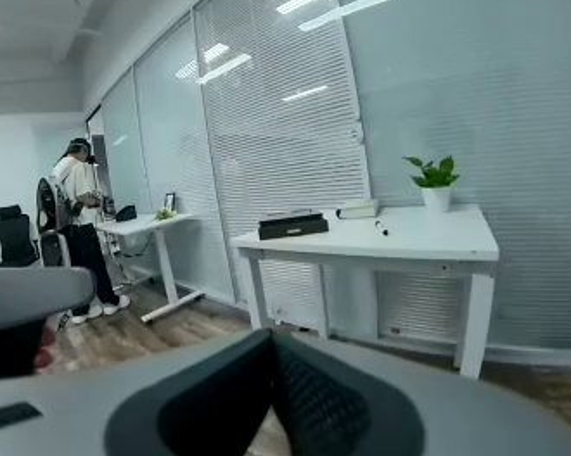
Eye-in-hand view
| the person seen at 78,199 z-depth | 1.69 m |
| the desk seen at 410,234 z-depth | 0.70 m |
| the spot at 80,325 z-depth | 1.80 m |
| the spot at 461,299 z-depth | 1.08 m |
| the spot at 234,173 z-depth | 1.71 m |
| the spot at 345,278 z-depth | 1.39 m |
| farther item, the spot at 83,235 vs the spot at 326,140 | the spot at 83,235 |
